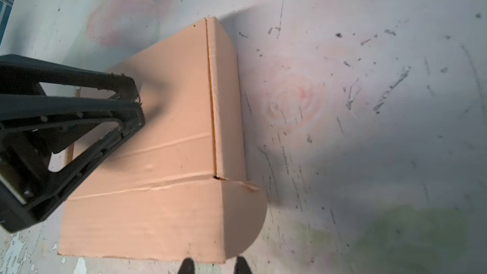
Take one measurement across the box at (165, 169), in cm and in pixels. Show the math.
Physical size ≈ 13.9 cm
Edges: (161, 259), (171, 36)
Size in the image = √((171 − 161)² + (259 − 36)²) = 223 px
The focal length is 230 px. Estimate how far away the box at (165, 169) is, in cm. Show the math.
Depth = focal length × physical size ÷ size in the image = 230 × 13.9 ÷ 223 = 14.3 cm
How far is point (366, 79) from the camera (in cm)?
13.4
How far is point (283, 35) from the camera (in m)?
0.168
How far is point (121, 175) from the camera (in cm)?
16.1
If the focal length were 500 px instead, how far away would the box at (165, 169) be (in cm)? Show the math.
Depth = focal length × physical size ÷ size in the image = 500 × 13.9 ÷ 223 = 31.2 cm
